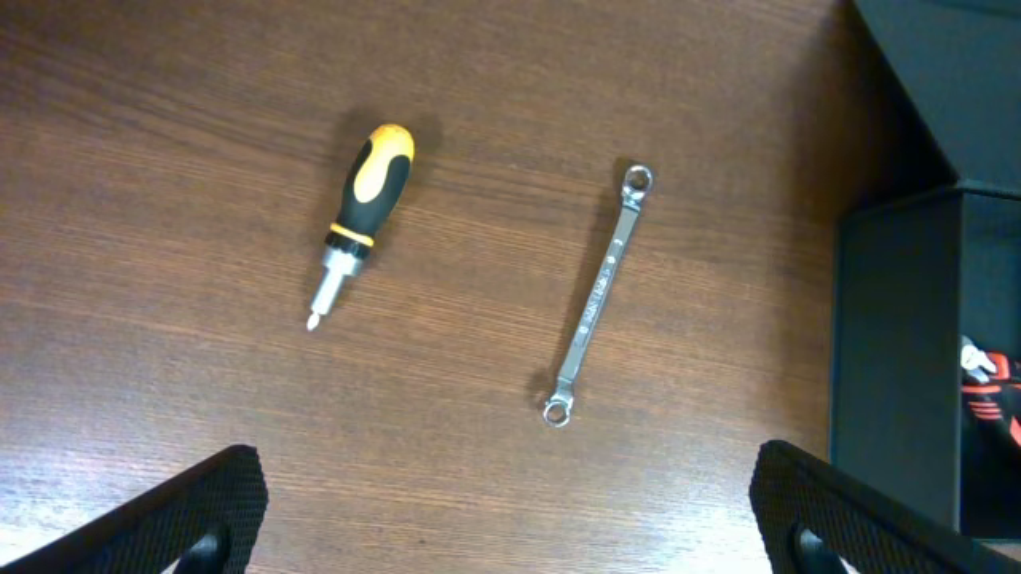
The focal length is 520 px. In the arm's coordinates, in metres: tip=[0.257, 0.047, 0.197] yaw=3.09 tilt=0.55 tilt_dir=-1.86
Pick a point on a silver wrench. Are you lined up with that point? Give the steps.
Silver wrench: at (635, 185)
Going straight down, the gripper lands at: (458, 374)
Error right in the picture: about 0.108 m
Error up in the picture: about 0.118 m
Picture right, in the arm's axes = (cos(yaw), sin(yaw)) = (cos(3.09), sin(3.09)) = (-0.999, 0.052)
Picture up, in the arm's axes = (-sin(yaw), cos(yaw)) = (-0.052, -0.999)
Move = error right * picture right + error up * picture up = 0.108 * (-0.999, 0.052) + 0.118 * (-0.052, -0.999) = (-0.114, -0.112) m
Target = tip + move = (0.257, 0.047) + (-0.114, -0.112) = (0.143, -0.065) m
Distance to move = sqrt((-0.114)^2 + (-0.112)^2) = 0.160 m
Lined up (within 0.02 m)? 0.160 >= 0.02, so no
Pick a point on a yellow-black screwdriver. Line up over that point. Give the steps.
Yellow-black screwdriver: at (380, 169)
Going straight down, the gripper lands at: (458, 374)
Error right in the picture: about -0.045 m
Error up in the picture: about 0.110 m
Picture right, in the arm's axes = (cos(yaw), sin(yaw)) = (cos(3.09), sin(3.09)) = (-0.999, 0.052)
Picture up, in the arm's axes = (-sin(yaw), cos(yaw)) = (-0.052, -0.999)
Move = error right * picture right + error up * picture up = -0.045 * (-0.999, 0.052) + 0.110 * (-0.052, -0.999) = (0.039, -0.112) m
Target = tip + move = (0.257, 0.047) + (0.039, -0.112) = (0.296, -0.065) m
Distance to move = sqrt(0.039^2 + (-0.112)^2) = 0.119 m
Lined up before moving (within 0.02 m)? 0.119 >= 0.02, so no
